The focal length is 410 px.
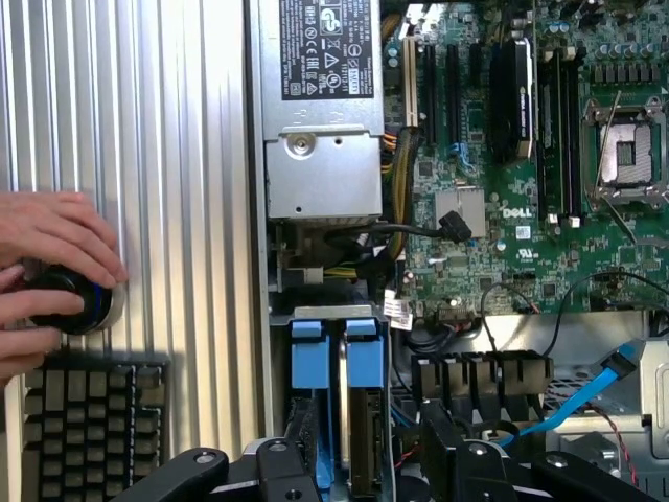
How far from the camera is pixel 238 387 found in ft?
1.303

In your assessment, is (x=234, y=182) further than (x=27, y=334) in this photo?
Yes

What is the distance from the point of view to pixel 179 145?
1.297 ft

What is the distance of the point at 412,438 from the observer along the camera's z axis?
291mm

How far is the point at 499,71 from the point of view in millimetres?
335

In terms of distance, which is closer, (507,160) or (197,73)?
(507,160)

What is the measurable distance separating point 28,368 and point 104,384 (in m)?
0.058

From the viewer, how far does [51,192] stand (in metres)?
0.371

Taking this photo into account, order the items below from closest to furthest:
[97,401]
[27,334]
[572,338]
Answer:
[27,334] < [97,401] < [572,338]

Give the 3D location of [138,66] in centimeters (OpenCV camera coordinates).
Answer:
(-18.9, -18.4, 39.5)

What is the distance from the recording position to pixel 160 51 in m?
0.395

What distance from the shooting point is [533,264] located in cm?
37.6

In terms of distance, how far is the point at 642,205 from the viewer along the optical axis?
376mm

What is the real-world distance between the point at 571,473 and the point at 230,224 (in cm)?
35.1

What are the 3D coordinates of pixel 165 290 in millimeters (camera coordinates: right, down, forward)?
(-162, 33, 396)

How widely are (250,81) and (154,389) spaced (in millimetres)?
290

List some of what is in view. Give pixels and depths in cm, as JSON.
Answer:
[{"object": "desk", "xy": [178, 158], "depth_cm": 39.5}, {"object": "black round knob", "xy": [91, 302], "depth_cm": 36.1}, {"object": "power supply", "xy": [319, 158], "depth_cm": 22.7}, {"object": "dark keyboard", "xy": [88, 429], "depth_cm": 35.9}]

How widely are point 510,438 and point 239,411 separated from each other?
0.247 m
